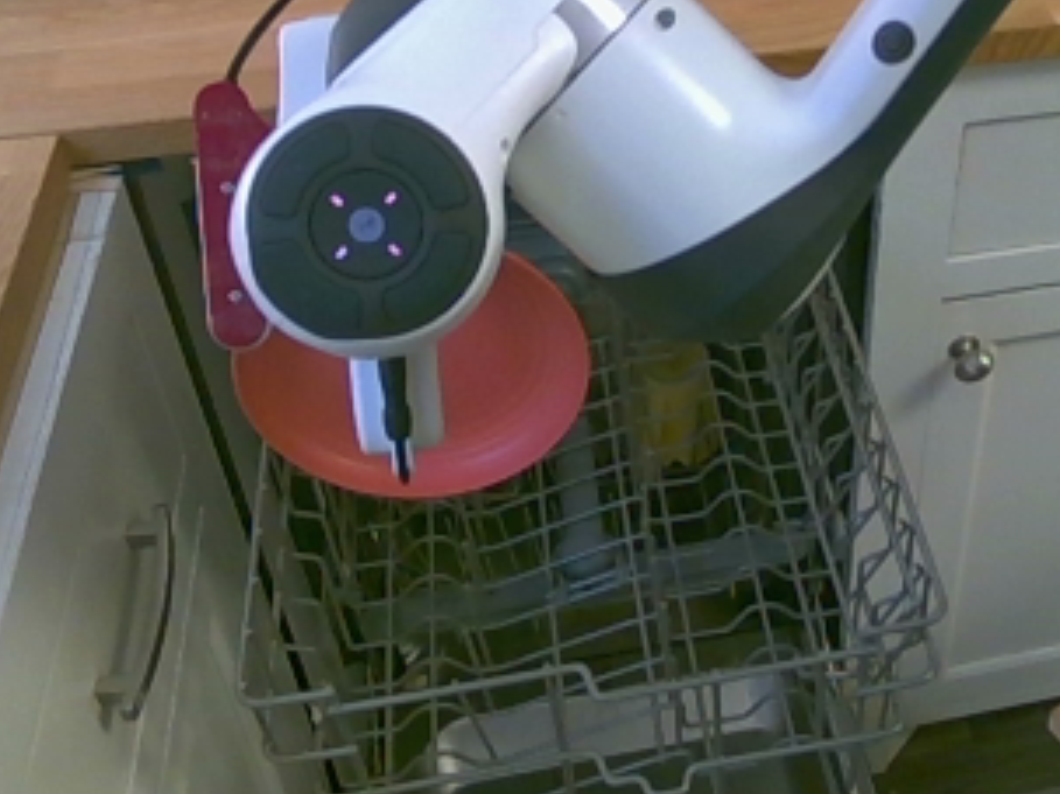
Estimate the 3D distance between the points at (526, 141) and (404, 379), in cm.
16.3
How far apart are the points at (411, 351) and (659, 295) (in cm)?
15.1
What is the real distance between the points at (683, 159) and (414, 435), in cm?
20.2
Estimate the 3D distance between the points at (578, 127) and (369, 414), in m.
0.189
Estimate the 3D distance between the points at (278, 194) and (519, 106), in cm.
7.7
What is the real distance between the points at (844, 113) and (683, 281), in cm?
7.8
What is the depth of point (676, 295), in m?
0.466
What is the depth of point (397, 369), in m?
0.554
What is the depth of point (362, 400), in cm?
56.5
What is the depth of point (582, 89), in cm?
44.6
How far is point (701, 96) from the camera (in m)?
0.456
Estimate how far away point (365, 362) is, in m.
0.566
